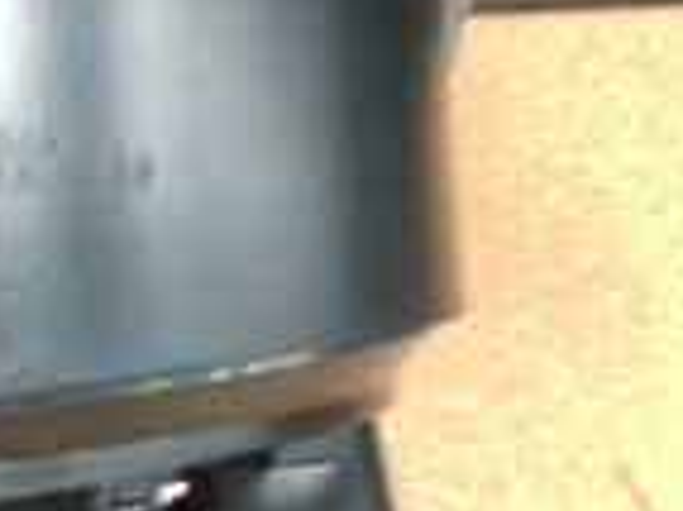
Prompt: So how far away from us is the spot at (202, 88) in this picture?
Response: 109 mm

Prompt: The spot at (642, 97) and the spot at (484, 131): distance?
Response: 70 mm

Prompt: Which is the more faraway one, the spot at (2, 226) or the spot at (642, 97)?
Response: the spot at (642, 97)

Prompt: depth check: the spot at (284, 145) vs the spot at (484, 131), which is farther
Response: the spot at (484, 131)

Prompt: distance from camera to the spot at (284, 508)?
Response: 212 mm

